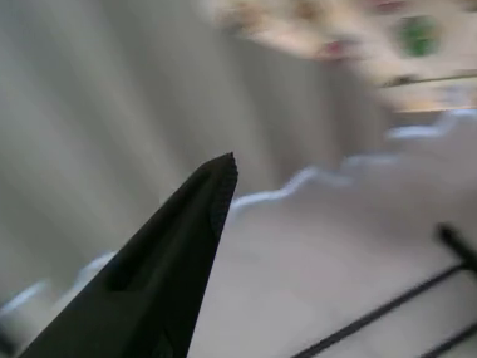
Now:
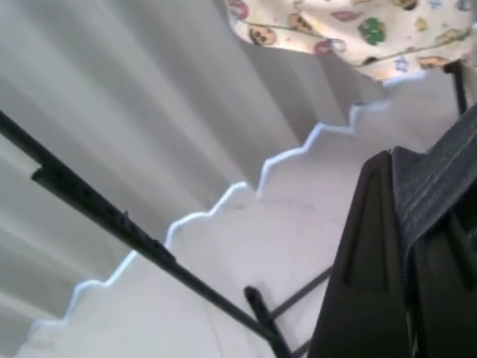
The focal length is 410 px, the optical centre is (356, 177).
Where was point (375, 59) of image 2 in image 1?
[410, 81]
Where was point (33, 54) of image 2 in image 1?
out of view
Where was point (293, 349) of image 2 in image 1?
out of view
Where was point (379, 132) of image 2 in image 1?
[384, 192]
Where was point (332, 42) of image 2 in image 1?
[348, 44]
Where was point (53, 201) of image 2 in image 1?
out of view
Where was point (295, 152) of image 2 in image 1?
[273, 196]
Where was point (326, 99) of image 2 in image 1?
[324, 140]
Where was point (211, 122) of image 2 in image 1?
[174, 140]
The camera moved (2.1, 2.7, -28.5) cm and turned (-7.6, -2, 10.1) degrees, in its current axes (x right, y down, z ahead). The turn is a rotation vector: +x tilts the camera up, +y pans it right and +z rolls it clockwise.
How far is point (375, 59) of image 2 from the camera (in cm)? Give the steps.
Match in image 1: (410, 81)
Lens distortion: small
Corrected for the turn = (410, 81) rotated by (7.6, 2, -10.1) degrees = (404, 11)
Disparity in y = 11 - 59 = -48 px
Pixels from centre = 11 - 177 = -166 px
Depth = (focal length * move down - pixels from centre * move ahead) / disparity = (410 * 2.7 - (-166) * (-28.5)) / (-48) = (1107 - 4731) / (-48) = -3624 / (-48) = 75.5 cm
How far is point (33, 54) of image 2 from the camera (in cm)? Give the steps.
Match in image 1: out of view, so can't triangulate
Estimated depth ≈ 98.7 cm
